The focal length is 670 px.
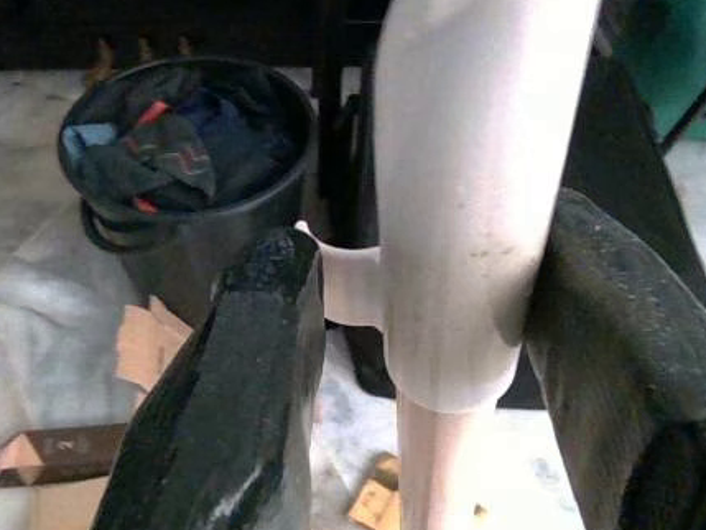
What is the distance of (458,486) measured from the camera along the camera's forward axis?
0.114 meters

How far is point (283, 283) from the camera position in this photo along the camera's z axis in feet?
0.273

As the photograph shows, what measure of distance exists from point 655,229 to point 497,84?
0.710 metres

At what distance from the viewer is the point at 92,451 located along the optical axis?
0.747 meters

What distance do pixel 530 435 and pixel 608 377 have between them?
2.600 ft

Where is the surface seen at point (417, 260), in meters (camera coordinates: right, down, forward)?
(0.008, -0.001, 0.082)

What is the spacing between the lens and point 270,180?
0.716 meters

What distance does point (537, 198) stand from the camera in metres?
0.075

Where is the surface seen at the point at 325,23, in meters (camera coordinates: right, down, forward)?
(-0.034, -0.294, 0.795)

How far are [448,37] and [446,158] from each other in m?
0.013

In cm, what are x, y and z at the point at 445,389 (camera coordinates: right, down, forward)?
(1.3, 1.7, 9.5)

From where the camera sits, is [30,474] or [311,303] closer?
[311,303]

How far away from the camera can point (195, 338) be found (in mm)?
70

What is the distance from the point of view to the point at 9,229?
95.7 cm

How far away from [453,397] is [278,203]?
0.616 meters

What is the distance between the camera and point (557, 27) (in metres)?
0.063

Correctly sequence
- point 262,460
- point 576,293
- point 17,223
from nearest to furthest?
point 262,460 < point 576,293 < point 17,223

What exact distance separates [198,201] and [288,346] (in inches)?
24.98

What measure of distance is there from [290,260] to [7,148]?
113.7 cm

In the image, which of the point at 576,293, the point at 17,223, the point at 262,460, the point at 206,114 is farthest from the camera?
the point at 17,223

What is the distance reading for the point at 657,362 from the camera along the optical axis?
63mm

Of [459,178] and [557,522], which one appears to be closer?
[459,178]

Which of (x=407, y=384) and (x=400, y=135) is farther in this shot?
(x=407, y=384)
